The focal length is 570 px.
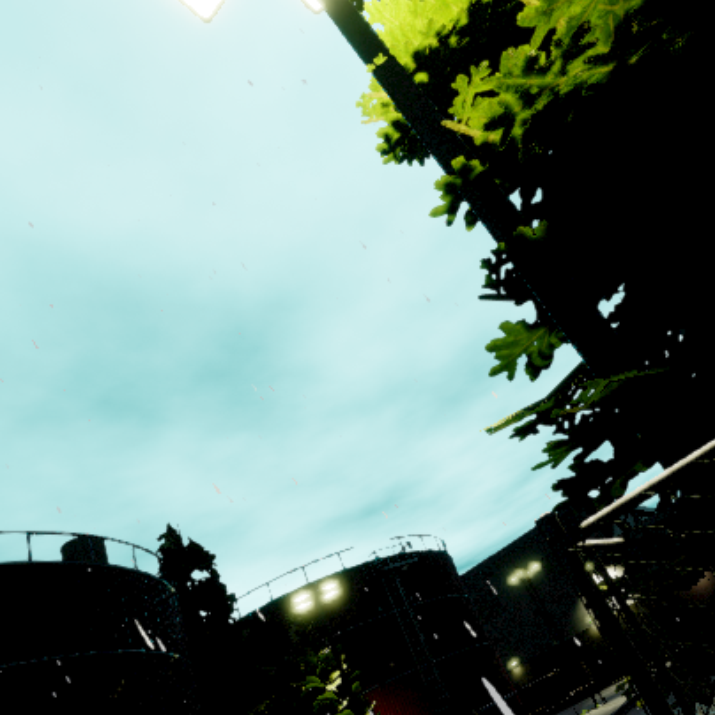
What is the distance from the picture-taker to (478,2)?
157 inches

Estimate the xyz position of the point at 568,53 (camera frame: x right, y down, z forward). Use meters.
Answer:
(0.94, -1.32, 2.51)

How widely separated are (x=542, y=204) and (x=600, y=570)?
2.87 metres

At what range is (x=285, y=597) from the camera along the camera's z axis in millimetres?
30414

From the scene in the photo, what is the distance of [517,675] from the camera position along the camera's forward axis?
179 ft

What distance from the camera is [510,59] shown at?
2.50m

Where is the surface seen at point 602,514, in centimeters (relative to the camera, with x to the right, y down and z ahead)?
(69, 44, 151)

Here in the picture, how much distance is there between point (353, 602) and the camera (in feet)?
98.4

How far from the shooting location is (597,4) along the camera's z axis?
8.25ft

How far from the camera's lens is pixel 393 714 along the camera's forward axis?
26.6 m

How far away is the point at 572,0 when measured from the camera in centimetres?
249

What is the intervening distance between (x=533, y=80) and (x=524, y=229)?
704 millimetres

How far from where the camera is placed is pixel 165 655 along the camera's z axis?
67.1ft

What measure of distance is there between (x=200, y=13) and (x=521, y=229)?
220 inches

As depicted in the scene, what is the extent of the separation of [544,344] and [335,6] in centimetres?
302

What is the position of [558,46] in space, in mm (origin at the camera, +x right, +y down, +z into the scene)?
(871, -1323, 2460)
